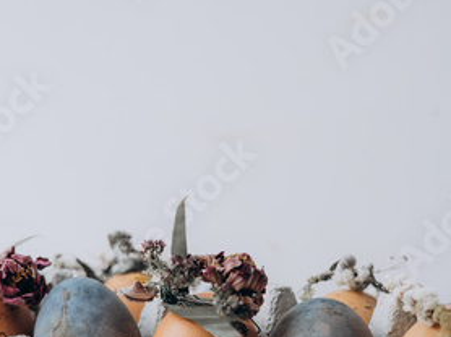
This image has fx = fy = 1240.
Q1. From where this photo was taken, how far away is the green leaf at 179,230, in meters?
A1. Approximately 0.517 meters

